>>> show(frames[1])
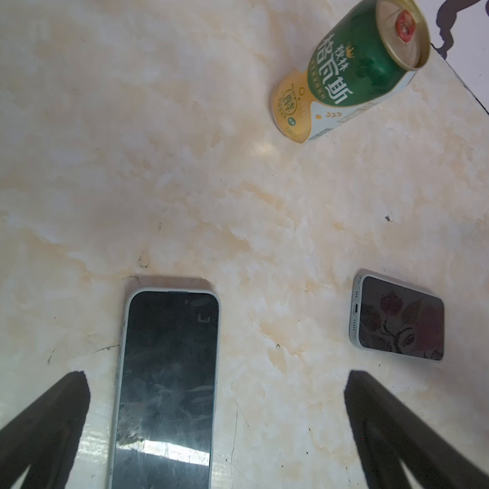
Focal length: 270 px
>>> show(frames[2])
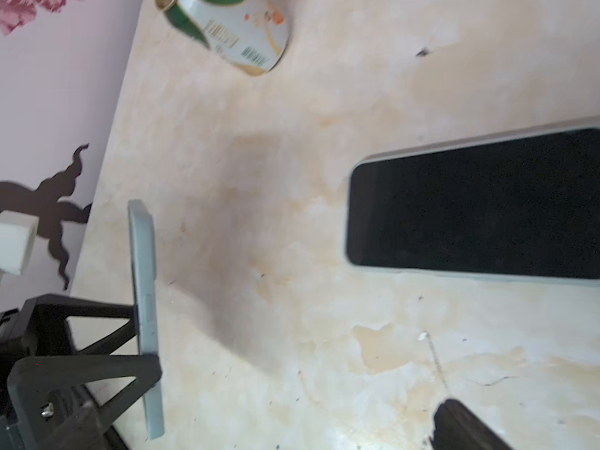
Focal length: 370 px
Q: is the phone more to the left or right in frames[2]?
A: Right
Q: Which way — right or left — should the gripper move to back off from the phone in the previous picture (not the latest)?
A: Right
